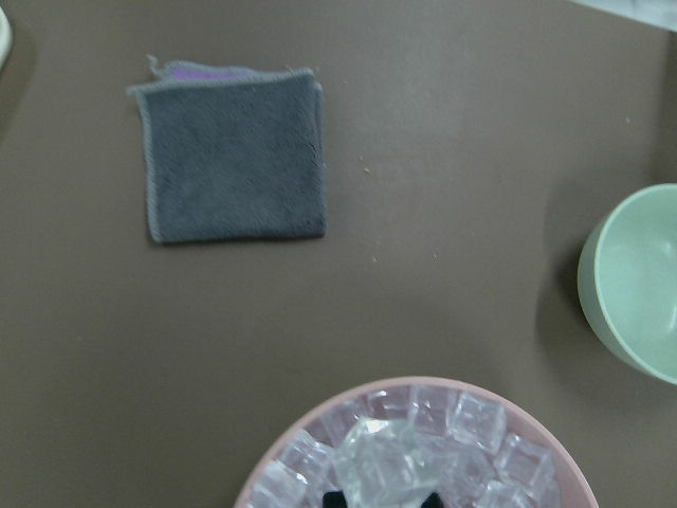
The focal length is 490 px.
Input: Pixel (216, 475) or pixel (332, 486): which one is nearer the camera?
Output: Pixel (332, 486)
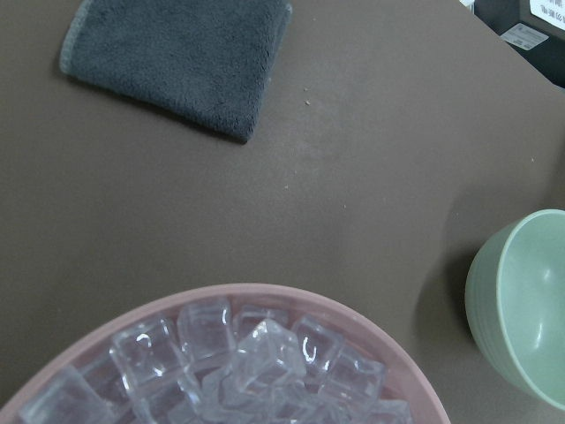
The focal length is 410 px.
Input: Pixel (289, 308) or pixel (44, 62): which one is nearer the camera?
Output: Pixel (289, 308)
